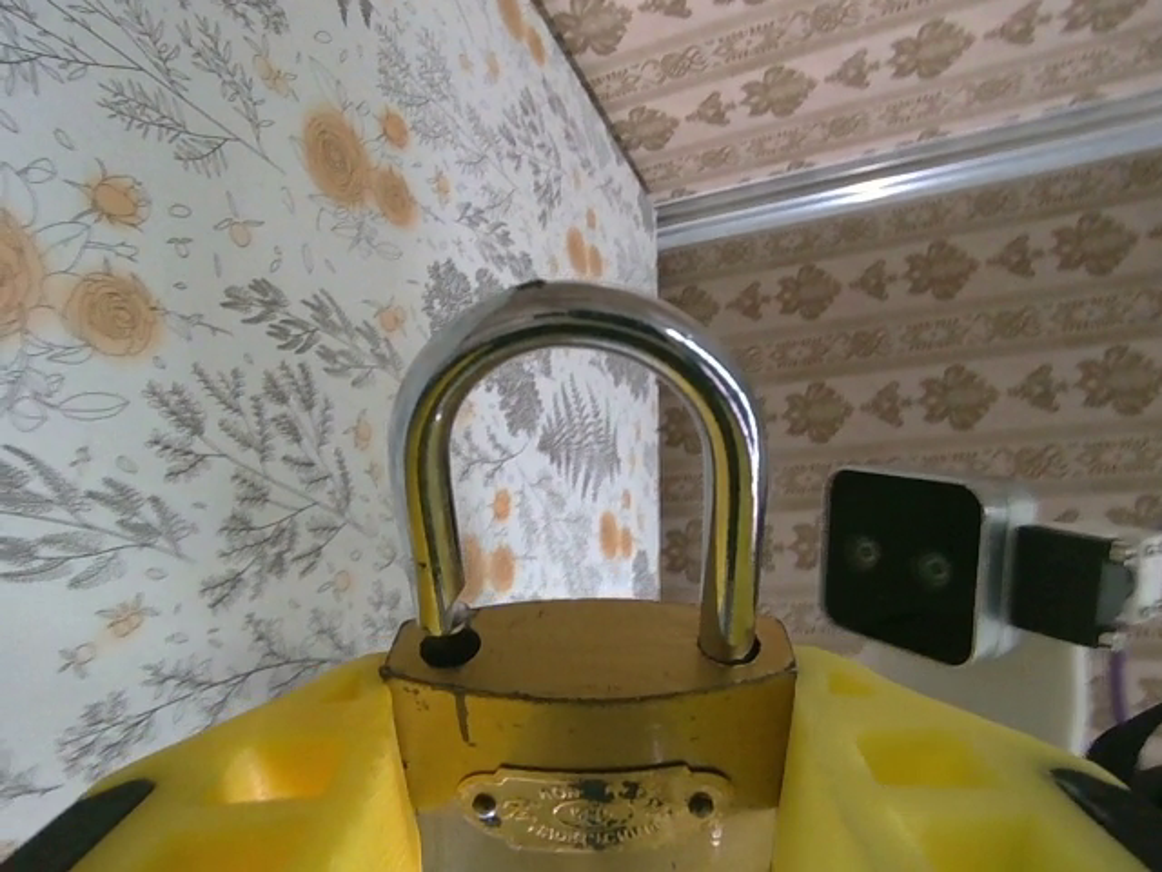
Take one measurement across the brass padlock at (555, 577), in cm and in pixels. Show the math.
Real size ≈ 3.8 cm
Endpoints: (411, 577), (758, 577)
Size in the image = 758 - 411 = 347 px
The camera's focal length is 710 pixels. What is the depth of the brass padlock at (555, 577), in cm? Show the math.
Depth = focal length · real size / size in the image = 710 · 3.8 / 347 = 7.8 cm
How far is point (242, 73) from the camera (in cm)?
28.3
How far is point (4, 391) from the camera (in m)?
0.195
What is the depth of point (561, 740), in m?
0.070
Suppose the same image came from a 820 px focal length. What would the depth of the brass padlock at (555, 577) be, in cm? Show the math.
Depth = focal length · real size / size in the image = 820 · 3.8 / 347 = 9.0 cm
